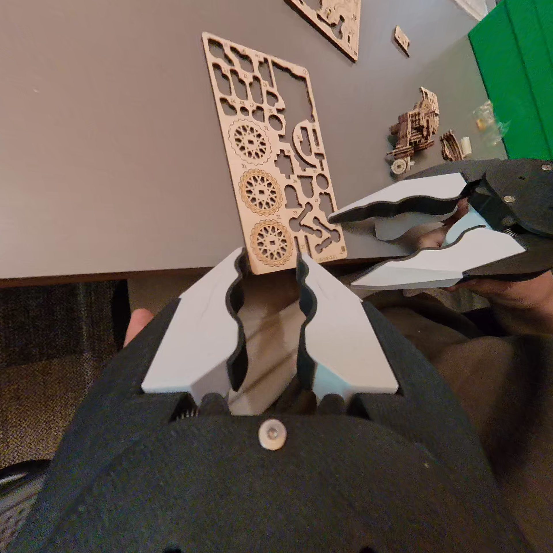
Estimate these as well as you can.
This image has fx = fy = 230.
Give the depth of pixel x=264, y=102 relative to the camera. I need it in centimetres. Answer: 17.5 cm
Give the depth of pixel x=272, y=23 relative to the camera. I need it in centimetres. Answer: 19.0 cm
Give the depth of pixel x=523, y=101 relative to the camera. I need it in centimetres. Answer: 39.8 cm
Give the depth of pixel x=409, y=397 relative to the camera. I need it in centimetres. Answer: 6.1 cm
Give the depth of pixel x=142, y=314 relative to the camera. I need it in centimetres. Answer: 12.5 cm
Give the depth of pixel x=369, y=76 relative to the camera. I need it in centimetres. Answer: 25.0 cm
